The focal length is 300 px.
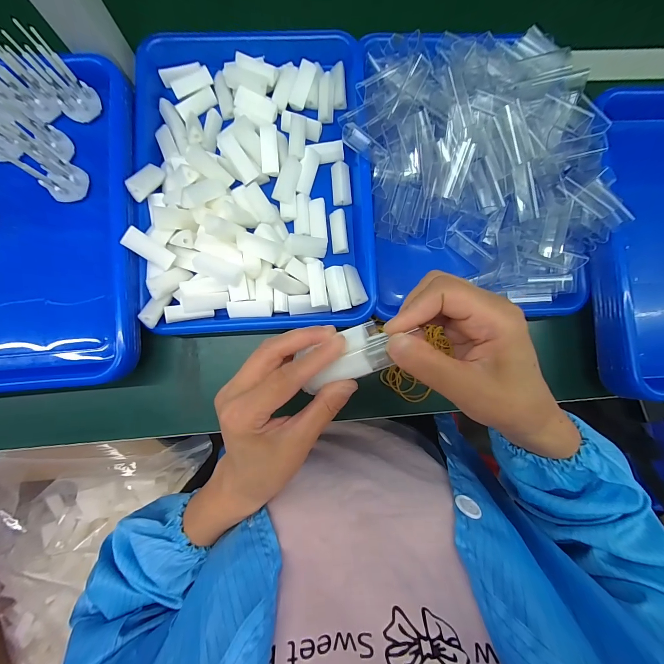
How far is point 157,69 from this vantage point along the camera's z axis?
1.104ft

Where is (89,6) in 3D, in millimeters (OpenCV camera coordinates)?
(-227, -305, 284)

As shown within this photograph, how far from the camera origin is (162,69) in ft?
1.110

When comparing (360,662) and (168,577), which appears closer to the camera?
(360,662)

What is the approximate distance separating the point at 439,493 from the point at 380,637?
10.8 centimetres

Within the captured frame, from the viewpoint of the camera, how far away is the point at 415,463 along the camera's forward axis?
304 millimetres

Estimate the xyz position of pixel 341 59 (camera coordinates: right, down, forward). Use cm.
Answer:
(1.1, -31.1, 34.5)

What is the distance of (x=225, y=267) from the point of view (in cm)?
30.1

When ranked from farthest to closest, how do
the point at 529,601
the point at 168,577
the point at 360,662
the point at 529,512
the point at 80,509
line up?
the point at 80,509 > the point at 529,512 > the point at 168,577 > the point at 529,601 > the point at 360,662

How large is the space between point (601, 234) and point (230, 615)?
44.8 centimetres

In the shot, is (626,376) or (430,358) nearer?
(430,358)

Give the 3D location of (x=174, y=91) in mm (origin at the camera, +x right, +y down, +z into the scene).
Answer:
(-177, -269, 339)

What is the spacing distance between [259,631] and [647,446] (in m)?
0.813

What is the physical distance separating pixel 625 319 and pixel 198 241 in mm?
434

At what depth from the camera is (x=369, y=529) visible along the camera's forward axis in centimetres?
21.6

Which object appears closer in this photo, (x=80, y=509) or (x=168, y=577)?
(x=168, y=577)

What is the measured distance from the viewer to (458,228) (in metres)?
0.342

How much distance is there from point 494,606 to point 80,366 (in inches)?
15.46

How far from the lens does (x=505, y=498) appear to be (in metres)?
0.308

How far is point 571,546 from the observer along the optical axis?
0.252 meters

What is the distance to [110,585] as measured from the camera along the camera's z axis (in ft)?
0.836

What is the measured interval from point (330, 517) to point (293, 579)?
4.5 cm

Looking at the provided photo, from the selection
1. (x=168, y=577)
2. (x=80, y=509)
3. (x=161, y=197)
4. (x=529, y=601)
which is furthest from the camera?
(x=80, y=509)
